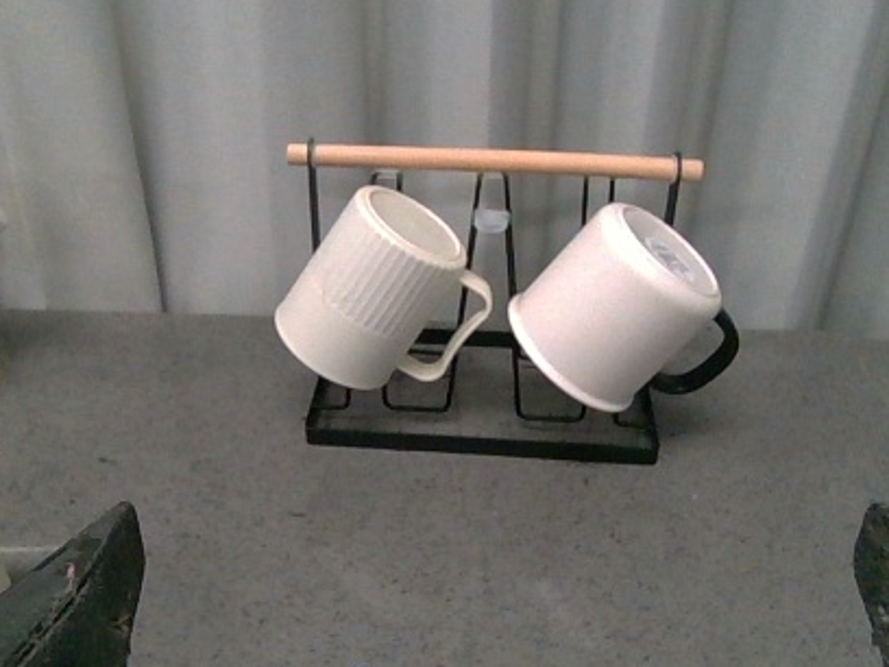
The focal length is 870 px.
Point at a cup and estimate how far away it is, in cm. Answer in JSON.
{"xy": [388, 264], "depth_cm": 47.3}
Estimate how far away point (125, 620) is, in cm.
9.3
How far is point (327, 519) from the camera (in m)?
0.500
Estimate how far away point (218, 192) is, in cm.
66.0
